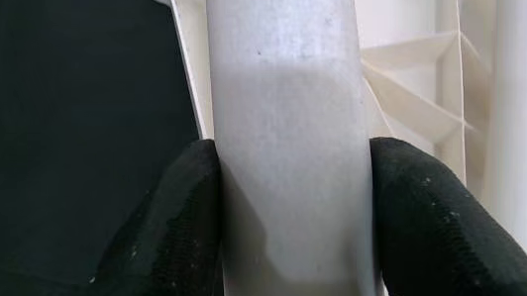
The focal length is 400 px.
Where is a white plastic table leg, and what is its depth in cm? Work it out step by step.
Pixel: (286, 80)
Opposite edges: (214, 114), (364, 104)
Size in the image = √((364 − 214)² + (114 − 104)²) = 150 px
True size ≈ 3.4 cm
Distance from the camera = focal length × true size / size in the image = 400 × 3.4 / 150 = 9.1 cm
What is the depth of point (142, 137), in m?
0.283
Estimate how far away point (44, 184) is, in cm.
25.9
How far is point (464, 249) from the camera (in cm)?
6.0
